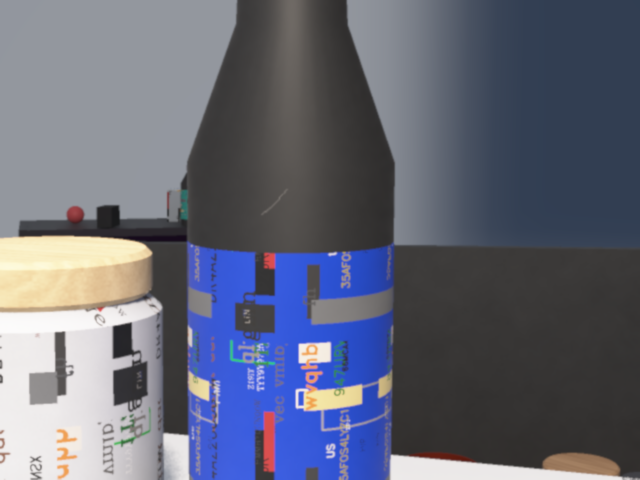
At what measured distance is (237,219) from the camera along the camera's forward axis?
28.6 centimetres

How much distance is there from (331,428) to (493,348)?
3.809 ft

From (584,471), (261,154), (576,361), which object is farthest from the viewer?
(576,361)

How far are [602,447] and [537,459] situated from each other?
0.088 meters

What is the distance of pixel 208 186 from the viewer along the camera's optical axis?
0.292 metres

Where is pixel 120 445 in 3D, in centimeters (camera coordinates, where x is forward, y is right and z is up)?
(33.0, -6.1, -6.3)

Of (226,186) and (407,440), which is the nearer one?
(226,186)

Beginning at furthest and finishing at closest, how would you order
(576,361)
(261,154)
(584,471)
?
1. (576,361)
2. (584,471)
3. (261,154)

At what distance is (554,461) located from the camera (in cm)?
103.5

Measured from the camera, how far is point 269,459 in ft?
0.955

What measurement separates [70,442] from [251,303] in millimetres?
78

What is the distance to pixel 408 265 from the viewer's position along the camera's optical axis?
4.653 ft

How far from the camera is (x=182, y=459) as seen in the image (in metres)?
0.474

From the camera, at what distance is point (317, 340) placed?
288mm

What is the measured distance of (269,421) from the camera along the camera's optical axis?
0.951ft

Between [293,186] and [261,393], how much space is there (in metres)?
0.057

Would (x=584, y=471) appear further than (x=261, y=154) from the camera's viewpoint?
Yes

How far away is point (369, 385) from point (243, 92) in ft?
0.288

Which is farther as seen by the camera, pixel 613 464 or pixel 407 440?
pixel 407 440

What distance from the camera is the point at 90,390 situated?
0.322 metres

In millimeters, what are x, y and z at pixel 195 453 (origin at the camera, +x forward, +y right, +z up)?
(307, -36, -61)

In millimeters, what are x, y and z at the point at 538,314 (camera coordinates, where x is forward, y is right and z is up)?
(1419, 289, -98)

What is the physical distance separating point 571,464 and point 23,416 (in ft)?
2.624
